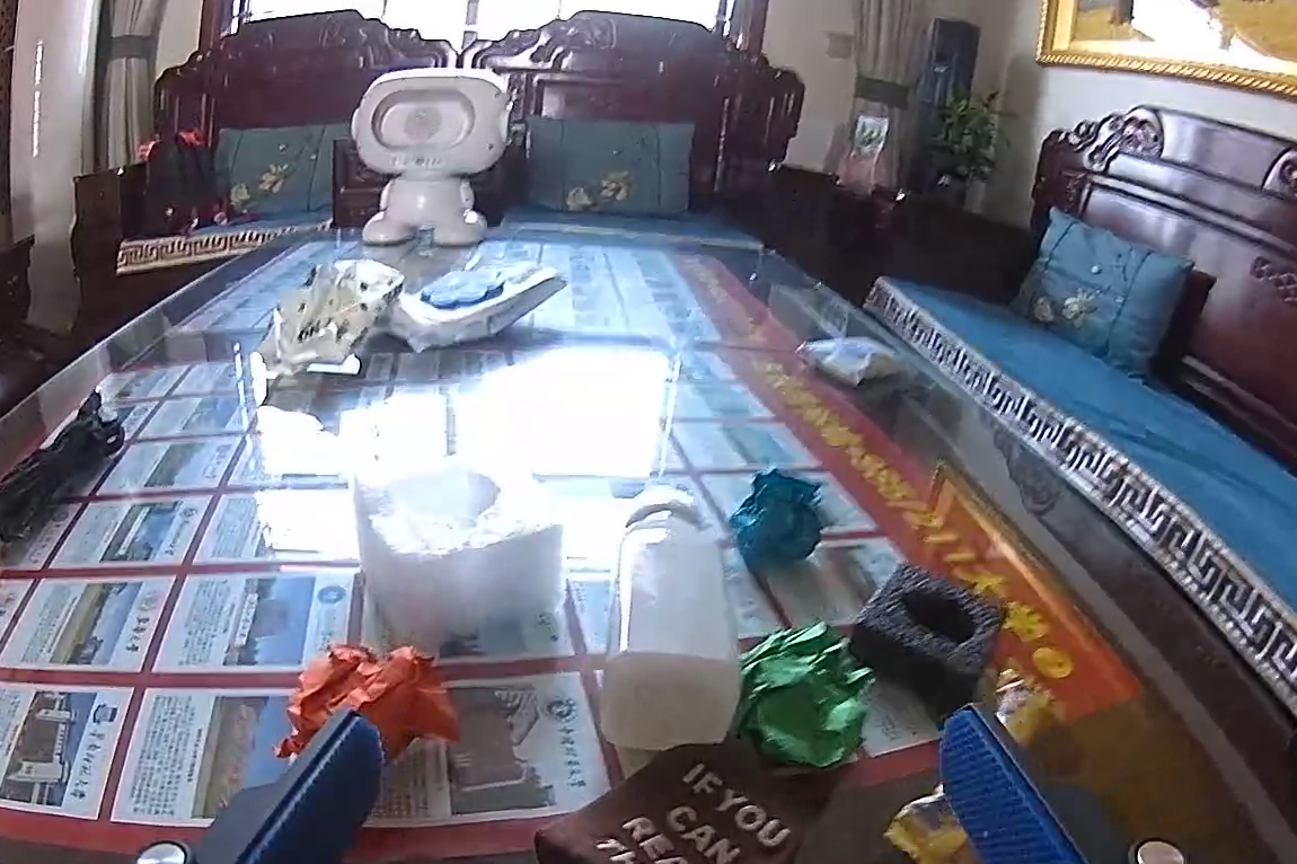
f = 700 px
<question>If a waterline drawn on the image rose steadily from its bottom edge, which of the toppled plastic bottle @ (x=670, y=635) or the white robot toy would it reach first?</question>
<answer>the toppled plastic bottle</answer>
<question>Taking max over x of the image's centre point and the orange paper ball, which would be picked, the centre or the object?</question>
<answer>the centre</answer>
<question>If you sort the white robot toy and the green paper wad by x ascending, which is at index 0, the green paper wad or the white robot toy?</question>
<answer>the white robot toy</answer>
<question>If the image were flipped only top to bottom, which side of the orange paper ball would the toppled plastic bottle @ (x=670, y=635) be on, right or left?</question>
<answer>right</answer>
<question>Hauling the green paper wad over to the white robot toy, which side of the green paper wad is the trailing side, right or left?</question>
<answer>right</answer>
